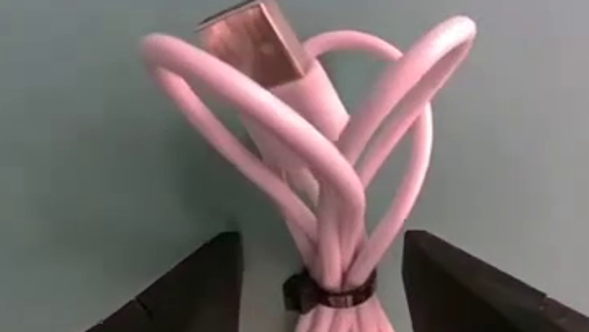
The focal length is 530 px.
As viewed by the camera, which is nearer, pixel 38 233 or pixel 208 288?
pixel 208 288

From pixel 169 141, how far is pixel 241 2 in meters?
0.031

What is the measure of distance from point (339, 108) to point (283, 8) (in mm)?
25

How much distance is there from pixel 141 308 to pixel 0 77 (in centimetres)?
6.0

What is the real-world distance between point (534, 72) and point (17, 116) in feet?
0.358

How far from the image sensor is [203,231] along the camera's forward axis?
0.109 metres

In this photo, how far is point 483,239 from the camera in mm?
121

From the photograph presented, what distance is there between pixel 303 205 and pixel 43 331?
6.2cm

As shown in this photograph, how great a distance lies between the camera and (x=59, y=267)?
0.107 meters

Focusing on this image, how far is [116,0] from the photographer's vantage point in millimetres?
102

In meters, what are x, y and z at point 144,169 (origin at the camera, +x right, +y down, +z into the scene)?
(-0.030, 0.001, 0.107)

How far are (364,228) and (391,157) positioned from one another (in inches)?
0.74

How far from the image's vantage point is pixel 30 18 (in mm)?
100

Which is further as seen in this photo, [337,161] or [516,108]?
[516,108]

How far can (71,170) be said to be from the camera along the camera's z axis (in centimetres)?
10.5

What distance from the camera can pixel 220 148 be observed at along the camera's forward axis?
0.091m

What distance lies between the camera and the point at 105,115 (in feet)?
0.343

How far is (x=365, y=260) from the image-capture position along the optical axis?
99 mm

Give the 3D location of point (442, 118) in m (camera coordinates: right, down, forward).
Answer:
(0.032, -0.010, 0.115)

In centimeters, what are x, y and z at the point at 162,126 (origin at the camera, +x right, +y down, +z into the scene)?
(-2.7, -0.8, 10.7)

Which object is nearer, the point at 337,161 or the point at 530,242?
the point at 337,161
